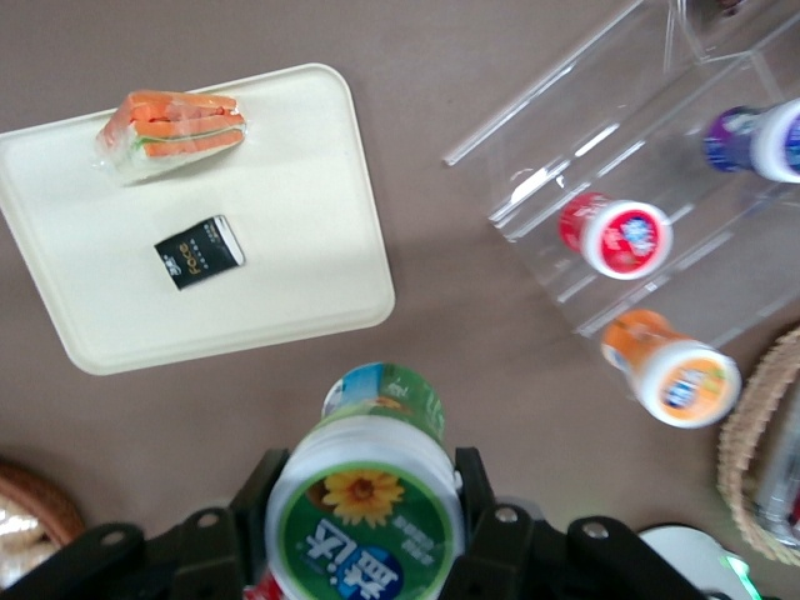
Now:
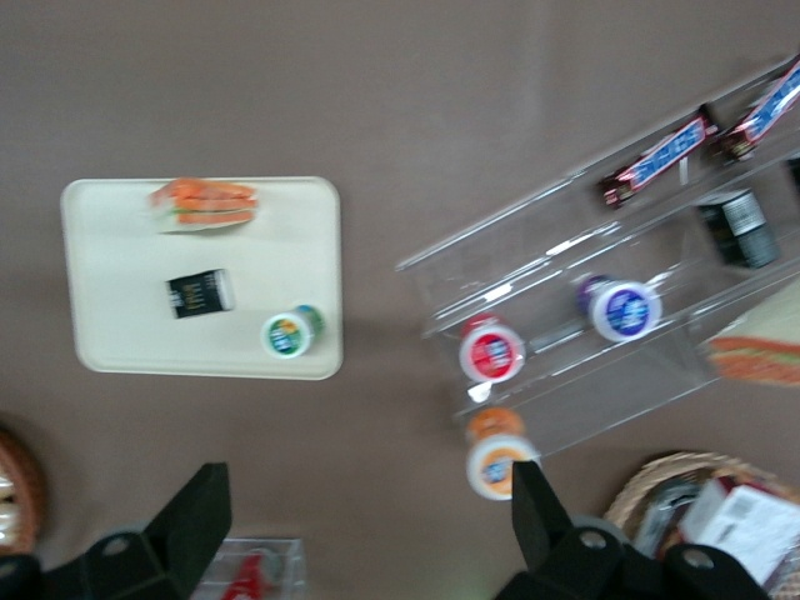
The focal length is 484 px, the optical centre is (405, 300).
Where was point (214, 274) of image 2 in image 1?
[212, 223]
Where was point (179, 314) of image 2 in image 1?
[179, 284]
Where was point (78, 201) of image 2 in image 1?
[4, 167]
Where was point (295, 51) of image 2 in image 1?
out of view
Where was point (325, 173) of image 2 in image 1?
[323, 56]
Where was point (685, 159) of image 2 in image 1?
out of view
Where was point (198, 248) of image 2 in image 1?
[181, 194]
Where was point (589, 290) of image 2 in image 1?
[731, 129]
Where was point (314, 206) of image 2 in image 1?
[318, 106]
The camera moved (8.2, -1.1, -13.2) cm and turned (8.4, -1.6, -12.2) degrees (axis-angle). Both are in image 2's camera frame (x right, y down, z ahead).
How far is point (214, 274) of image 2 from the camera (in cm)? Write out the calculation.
Match in image 1: (212, 223)
Lens distortion: small
Without the rotation = (212, 223) rotated by (-8.4, 1.6, 12.2) degrees = (243, 258)
Shift in x = 243 − 214 = 29 px
Pixels from centre = 243 − 405 = -162 px
Depth = (focal length × move right − pixels from centre × move ahead) ÷ shift = (484 × 8.2 − (-162) × (-13.2)) ÷ 29 = (3968.8 − 2138.4) ÷ 29 = 1830.4 ÷ 29 = 63.1 cm
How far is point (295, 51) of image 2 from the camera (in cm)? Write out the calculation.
Match in image 1: out of view, so can't triangulate
Depth ≈ 59.6 cm
